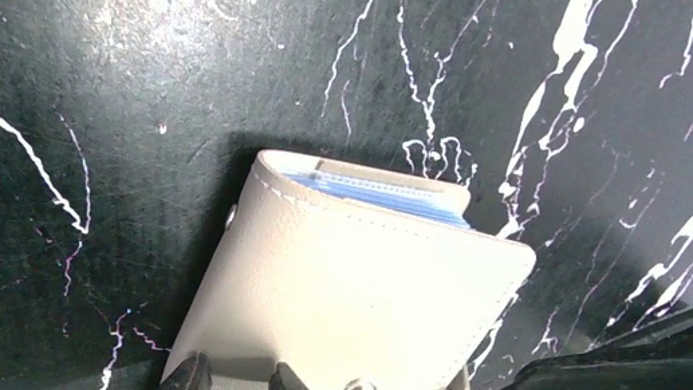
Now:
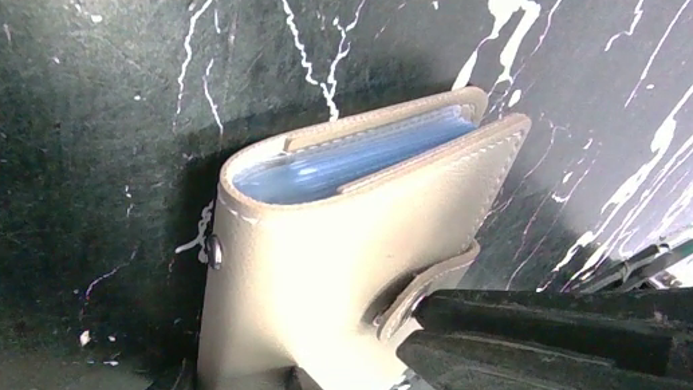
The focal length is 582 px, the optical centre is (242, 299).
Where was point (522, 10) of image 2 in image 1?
[581, 51]
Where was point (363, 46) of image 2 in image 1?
[456, 74]
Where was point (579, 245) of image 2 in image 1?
[651, 278]
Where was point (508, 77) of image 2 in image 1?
[572, 106]
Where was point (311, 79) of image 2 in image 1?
[416, 98]
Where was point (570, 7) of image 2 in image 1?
[624, 50]
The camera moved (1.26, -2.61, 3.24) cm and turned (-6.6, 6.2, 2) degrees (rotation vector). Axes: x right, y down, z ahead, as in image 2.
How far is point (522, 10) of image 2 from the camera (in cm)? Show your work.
Same point in image 1: (581, 51)
Lens distortion: small
With the camera's turn undone = (581, 51) rotated by (6.6, -6.2, -2) degrees = (508, -27)
Parallax in y = -27 - 10 = -37 px
Pixels from centre = -27 - 299 = -326 px
Depth = (focal length * move down - pixels from centre * move ahead) / parallax = (582 * (-2.61) - (-326) * 3.24) / (-37) = (-1519.02 - (-1056.24)) / (-37) = -462.78 / (-37) = 12.5 cm
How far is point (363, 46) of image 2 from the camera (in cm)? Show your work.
Same point in image 1: (456, 74)
Lens distortion: small
With the camera's turn undone = (456, 74) rotated by (6.6, -6.2, -2) degrees = (387, -4)
Parallax in y = -4 - 46 = -50 px
Pixels from centre = -4 - 299 = -303 px
Depth = (focal length * move down - pixels from centre * move ahead) / parallax = (582 * (-2.61) - (-303) * 3.24) / (-50) = (-1519.02 - (-981.72)) / (-50) = -537.3 / (-50) = 10.7 cm
